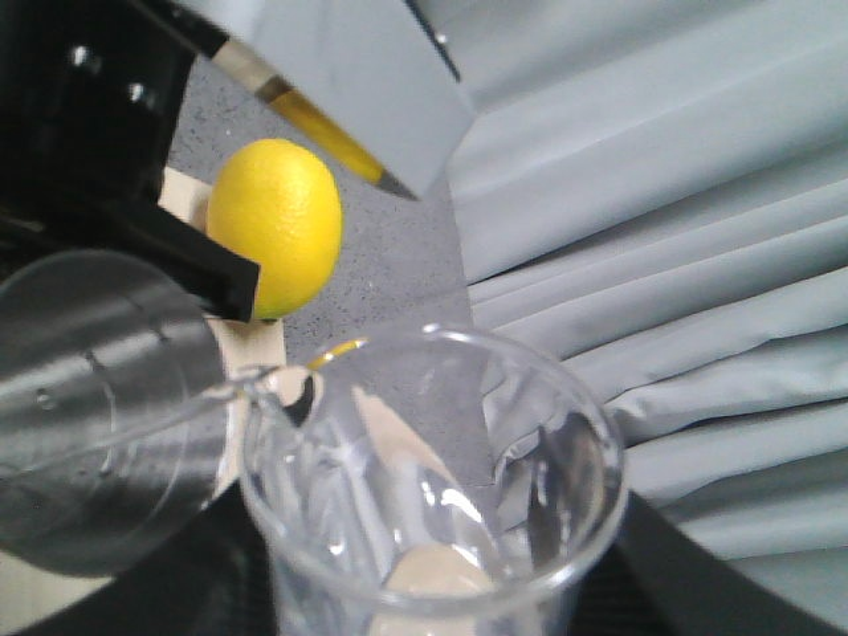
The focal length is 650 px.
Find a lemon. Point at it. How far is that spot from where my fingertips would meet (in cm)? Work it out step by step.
Where the fingertips would meet: at (432, 480), depth: about 11.7 cm
Lemon: at (274, 206), depth: about 28.7 cm
Forward = object depth - fingertip depth = 28.7 - 11.7 = 17.0 cm
Right of the fingertips: about -6.9 cm
Down from the fingertips: about -7.5 cm
Straight-line distance = sqrt(forward^2 + right^2 + down^2) = sqrt(17.0^2 + (-6.9)^2 + (-7.5)^2) = 19.8 cm
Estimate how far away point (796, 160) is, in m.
0.577
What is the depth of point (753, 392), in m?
0.509
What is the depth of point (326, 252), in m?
0.303
